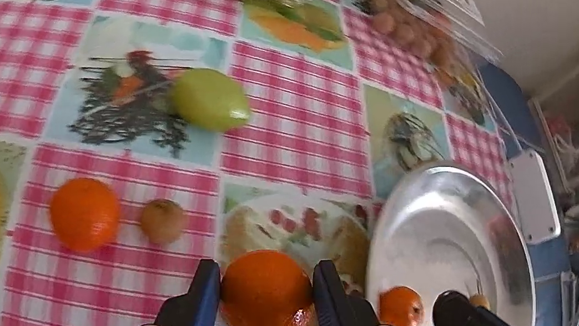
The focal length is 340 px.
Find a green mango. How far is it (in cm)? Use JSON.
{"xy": [209, 98], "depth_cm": 20.7}
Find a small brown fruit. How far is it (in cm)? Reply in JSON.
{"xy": [162, 222], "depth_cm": 17.7}
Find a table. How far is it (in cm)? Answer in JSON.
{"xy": [156, 31], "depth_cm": 24.9}
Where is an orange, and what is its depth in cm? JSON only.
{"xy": [265, 302], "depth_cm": 11.3}
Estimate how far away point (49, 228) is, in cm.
17.1
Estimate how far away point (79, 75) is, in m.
0.213
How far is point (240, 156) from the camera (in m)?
0.236
